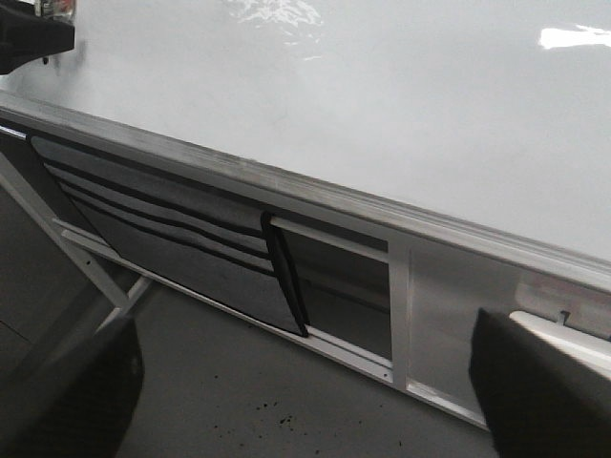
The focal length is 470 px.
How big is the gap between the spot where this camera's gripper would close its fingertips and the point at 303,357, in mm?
1077

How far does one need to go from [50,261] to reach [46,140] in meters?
0.554

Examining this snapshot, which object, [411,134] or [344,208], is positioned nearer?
[411,134]

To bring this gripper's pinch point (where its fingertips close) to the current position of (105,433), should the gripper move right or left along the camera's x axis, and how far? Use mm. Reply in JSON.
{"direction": "left", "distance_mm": 38}

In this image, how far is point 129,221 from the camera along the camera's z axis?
2.178 ft

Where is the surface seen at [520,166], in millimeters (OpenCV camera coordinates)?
(126, -31, 280)

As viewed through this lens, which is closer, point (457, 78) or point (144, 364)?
point (144, 364)

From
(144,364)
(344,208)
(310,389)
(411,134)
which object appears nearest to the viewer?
(144,364)

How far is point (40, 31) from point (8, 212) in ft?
2.279

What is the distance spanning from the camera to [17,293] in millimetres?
1055

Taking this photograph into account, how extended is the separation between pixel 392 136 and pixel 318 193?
72mm

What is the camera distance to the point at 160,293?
4.346ft

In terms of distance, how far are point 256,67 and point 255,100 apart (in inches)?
0.95

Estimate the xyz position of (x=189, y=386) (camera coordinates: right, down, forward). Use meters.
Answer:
(-0.295, 0.413, 1.156)

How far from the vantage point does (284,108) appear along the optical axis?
13.70 inches

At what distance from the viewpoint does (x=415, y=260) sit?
0.414 m

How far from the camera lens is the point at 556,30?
250 mm

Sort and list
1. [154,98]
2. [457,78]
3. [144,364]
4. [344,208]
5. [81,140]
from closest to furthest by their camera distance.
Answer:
[144,364] → [457,78] → [344,208] → [154,98] → [81,140]

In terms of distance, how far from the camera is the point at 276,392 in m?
1.107

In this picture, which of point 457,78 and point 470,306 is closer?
point 457,78

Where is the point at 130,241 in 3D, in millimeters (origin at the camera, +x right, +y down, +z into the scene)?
(-283, 36, 743)

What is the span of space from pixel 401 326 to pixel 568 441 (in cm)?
46.4

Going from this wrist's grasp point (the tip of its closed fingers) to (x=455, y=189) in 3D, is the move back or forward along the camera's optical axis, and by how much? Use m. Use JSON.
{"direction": "forward", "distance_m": 0.186}

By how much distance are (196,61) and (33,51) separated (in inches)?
5.47

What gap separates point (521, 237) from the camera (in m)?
0.292

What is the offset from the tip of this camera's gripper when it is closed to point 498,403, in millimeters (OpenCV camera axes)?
(37, 5, -24)

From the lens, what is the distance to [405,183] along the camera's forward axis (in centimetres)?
31.9
